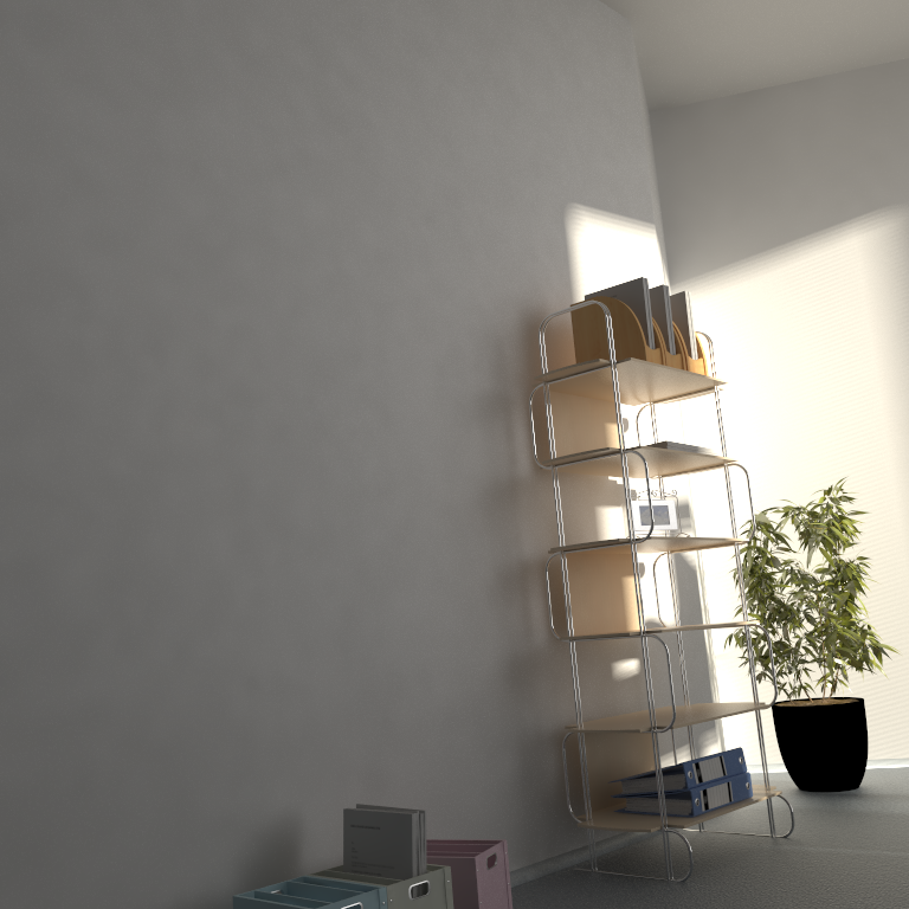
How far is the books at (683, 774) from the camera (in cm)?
300.8
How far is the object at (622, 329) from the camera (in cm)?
319.0
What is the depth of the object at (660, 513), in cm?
312.3
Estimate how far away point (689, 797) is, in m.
2.956
